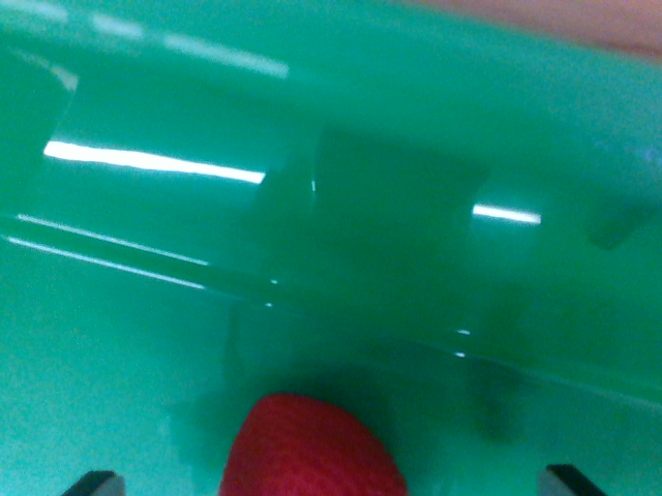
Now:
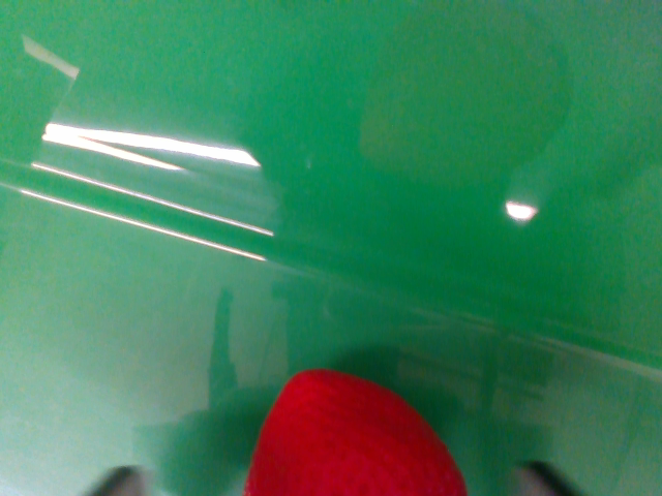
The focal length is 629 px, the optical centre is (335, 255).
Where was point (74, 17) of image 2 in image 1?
[52, 83]
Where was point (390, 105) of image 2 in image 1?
[338, 155]
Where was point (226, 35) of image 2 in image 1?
[189, 96]
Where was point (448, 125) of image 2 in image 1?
[390, 171]
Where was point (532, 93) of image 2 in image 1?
[463, 141]
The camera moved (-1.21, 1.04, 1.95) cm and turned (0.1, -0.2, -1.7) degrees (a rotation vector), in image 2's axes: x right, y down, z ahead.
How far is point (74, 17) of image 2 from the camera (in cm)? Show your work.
Match in image 1: (52, 83)
Lens distortion: small
With the camera's turn undone = (52, 83) rotated by (-0.1, 0.2, 1.7) degrees = (60, 76)
Shift in y = 76 - 17 = 59 px
Pixels from centre = 76 - 255 = -179 px
Depth = (focal length × move down - pixels from centre × move ahead) / shift = (629 × 1.04 - (-179) × 1.95) / 59 = (654.16 - (-349.05)) / 59 = 1003.21 / 59 = 17.0 cm
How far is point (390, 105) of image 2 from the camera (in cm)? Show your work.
Match in image 1: (338, 155)
Lens distortion: small
With the camera's turn undone = (338, 155) rotated by (-0.1, 0.2, 1.7) degrees = (343, 156)
Shift in y = 156 - 105 = 51 px
Pixels from centre = 156 - 255 = -99 px
Depth = (focal length × move down - pixels from centre × move ahead) / shift = (629 × 1.04 - (-99) × 1.95) / 51 = (654.16 - (-193.05)) / 51 = 847.21 / 51 = 16.6 cm
